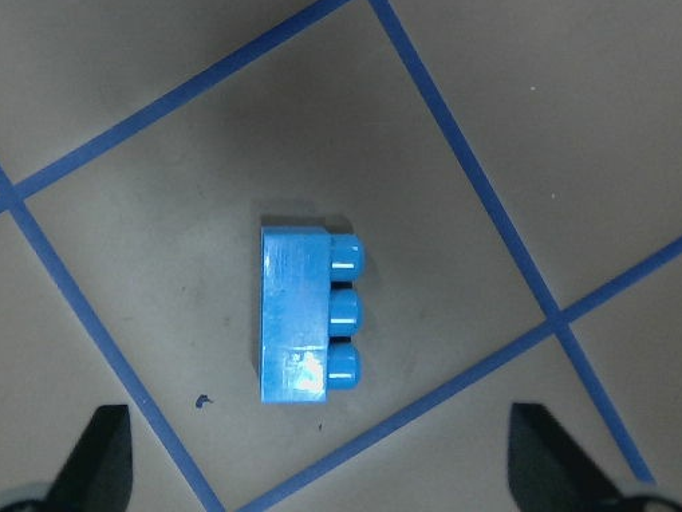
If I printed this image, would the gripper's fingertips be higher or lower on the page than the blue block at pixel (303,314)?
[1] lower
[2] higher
1
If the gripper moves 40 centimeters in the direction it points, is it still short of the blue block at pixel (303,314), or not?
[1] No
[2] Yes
1
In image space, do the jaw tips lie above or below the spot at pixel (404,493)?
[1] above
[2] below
1
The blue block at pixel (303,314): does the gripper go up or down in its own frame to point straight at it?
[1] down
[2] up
1
